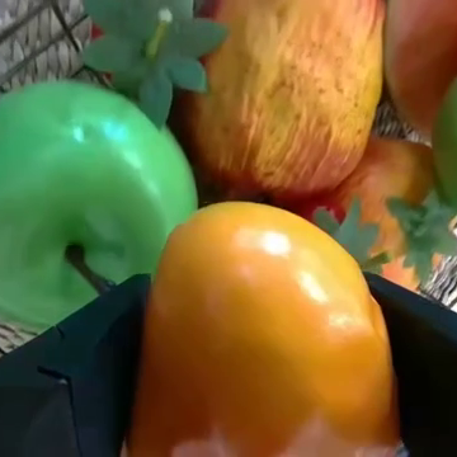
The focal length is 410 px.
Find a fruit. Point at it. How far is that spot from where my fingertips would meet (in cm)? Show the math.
Where the fingertips would meet: pixel (265, 299), depth ≈ 10.9 cm
Fruit: pixel (265, 382), depth ≈ 6.8 cm
Ahead = object depth − fingertip depth = 6.8 − 10.9 = -4.1 cm
Right of the fingertips ≈ -0.4 cm
Down from the fingertips ≈ 0.7 cm
Straight-line distance = √(ahead² + right² + down²) = √((-4.1)² + (-0.4)² + 0.7²) = 4.2 cm
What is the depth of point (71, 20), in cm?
15.6
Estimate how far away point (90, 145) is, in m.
0.10
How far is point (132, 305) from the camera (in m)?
0.09
